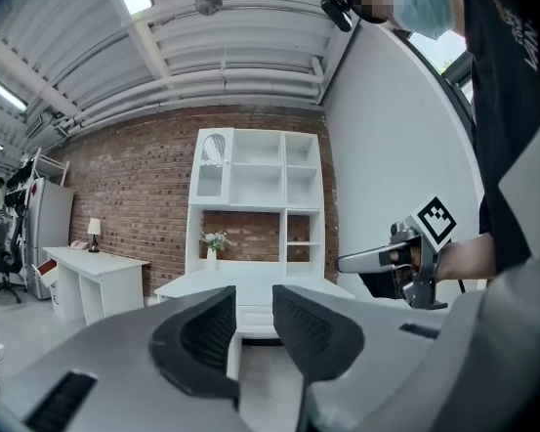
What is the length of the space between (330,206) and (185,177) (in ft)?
4.92

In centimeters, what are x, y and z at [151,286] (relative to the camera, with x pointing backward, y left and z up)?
(-113.2, 116.9, -72.5)

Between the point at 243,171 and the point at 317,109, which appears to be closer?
the point at 243,171

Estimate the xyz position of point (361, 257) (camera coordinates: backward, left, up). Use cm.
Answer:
(-20.3, -13.9, -6.2)

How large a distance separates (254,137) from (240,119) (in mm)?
515

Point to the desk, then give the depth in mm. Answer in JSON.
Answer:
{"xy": [256, 279], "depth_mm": 978}

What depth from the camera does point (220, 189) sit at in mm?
1017

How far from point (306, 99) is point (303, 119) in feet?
0.80

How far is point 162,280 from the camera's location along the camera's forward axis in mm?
1160

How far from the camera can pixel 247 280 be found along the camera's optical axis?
942mm

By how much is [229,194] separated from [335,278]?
127.9 centimetres

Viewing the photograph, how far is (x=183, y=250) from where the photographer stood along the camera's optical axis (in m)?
1.23

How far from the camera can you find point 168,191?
1.27 meters

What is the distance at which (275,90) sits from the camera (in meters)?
1.28

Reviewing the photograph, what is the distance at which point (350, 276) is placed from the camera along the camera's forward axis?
3.959 ft

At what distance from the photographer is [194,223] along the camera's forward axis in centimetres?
108.5

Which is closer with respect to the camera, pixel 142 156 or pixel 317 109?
pixel 142 156

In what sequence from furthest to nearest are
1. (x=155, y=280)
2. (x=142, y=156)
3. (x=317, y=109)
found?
(x=317, y=109) → (x=142, y=156) → (x=155, y=280)
